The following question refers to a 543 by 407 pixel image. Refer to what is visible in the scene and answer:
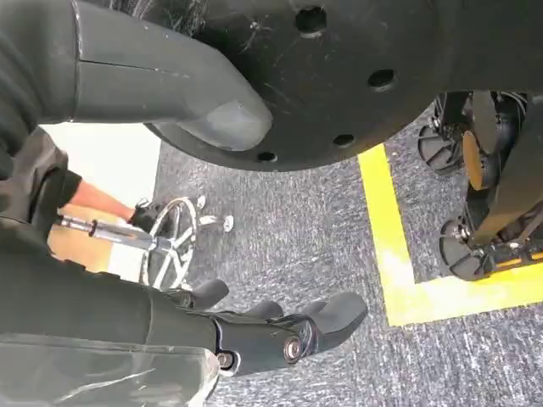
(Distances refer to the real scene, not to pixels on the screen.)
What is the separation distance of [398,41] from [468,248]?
0.719 feet

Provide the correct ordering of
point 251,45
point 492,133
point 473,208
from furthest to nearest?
point 473,208, point 492,133, point 251,45

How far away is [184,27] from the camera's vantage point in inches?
3.32

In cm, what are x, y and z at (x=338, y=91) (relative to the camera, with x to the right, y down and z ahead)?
(1.7, -2.9, 9.6)

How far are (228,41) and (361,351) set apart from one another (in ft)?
0.910

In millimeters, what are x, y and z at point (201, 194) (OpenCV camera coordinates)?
(-85, -11, 444)

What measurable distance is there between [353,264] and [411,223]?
5.8 centimetres

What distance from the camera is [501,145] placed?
16.3 cm

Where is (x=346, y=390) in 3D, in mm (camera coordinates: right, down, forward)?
(61, 153, 299)

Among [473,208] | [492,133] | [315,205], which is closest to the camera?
[492,133]

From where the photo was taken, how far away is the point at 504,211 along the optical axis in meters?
0.201

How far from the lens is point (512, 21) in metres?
0.104

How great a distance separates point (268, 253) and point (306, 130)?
263mm

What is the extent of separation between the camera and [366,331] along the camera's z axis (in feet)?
0.979

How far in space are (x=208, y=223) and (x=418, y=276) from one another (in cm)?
23.4

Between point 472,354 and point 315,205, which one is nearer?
point 472,354

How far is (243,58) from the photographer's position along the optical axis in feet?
0.291

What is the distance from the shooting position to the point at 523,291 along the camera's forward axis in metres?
0.242

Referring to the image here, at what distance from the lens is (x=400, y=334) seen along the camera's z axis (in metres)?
0.283

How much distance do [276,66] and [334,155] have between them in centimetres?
4.0

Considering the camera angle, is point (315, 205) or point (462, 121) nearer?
point (462, 121)

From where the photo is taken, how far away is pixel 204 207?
1.429 feet
